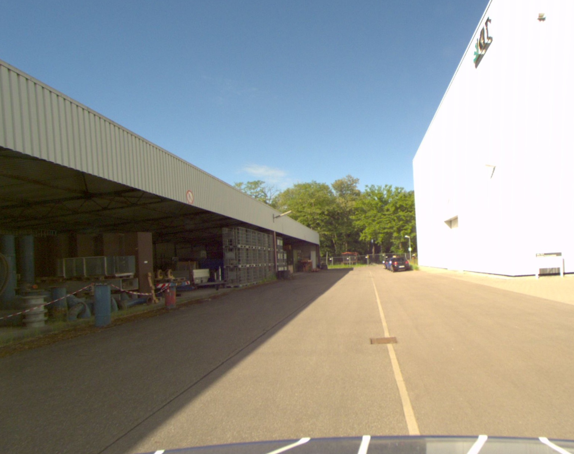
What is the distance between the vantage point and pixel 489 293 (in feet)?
36.9

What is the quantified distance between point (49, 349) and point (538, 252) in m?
17.2

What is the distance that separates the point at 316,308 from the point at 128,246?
7419mm

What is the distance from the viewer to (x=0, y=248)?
12.5 metres

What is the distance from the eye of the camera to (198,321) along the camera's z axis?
1025cm

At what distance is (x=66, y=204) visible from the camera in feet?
67.4

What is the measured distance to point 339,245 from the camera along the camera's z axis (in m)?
76.7

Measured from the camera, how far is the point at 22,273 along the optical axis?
15126mm

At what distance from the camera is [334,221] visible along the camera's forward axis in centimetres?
7709

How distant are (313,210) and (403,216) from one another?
16.0 meters

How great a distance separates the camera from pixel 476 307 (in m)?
8.91

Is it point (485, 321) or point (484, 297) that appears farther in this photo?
point (484, 297)

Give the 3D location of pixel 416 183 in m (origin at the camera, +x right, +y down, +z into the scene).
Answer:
(17.57, -5.85, 44.27)

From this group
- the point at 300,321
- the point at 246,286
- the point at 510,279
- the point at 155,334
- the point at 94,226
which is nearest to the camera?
the point at 155,334

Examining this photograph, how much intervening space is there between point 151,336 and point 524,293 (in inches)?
453

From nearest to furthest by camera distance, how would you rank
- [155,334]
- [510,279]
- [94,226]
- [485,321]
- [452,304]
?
1. [485,321]
2. [155,334]
3. [452,304]
4. [510,279]
5. [94,226]

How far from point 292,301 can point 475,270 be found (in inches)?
535

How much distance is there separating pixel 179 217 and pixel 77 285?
519 inches

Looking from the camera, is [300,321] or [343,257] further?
[343,257]

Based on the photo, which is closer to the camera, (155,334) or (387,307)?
(155,334)

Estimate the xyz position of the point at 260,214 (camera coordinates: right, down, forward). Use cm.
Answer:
(-145, -78, 2477)

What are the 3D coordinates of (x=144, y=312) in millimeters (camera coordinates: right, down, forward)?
(-4263, 2755, 11961)

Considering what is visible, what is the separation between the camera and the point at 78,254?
14.8 m
